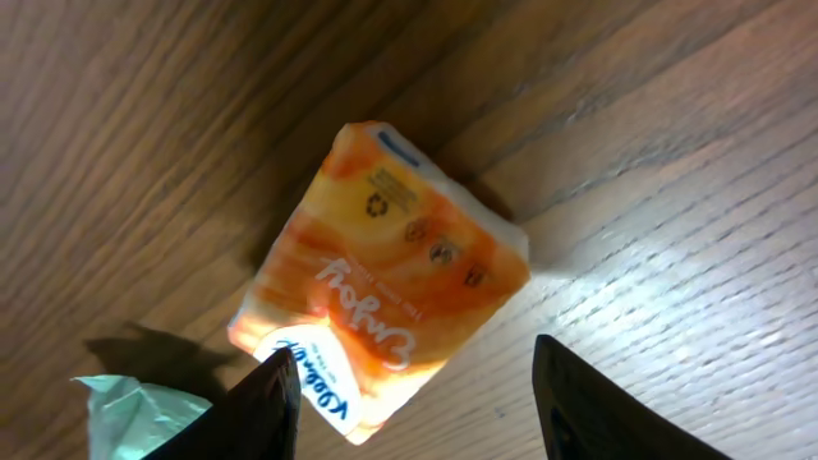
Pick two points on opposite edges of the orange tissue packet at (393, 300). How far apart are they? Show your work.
Real span ~ 5.0 cm
Edges: (292, 215), (454, 351)
Span in pixels = sqrt((454 - 292)**2 + (351 - 215)**2) = 212 px
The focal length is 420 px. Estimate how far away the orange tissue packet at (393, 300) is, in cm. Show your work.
Depth = focal length * real span / span in pixels = 420 * 5.0 / 212 = 9.9 cm
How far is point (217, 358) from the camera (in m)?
0.156
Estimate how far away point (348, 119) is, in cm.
11.3
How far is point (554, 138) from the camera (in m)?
0.102
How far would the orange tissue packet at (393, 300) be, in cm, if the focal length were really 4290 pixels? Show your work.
Depth = focal length * real span / span in pixels = 4290 * 5.0 / 212 = 101.2 cm
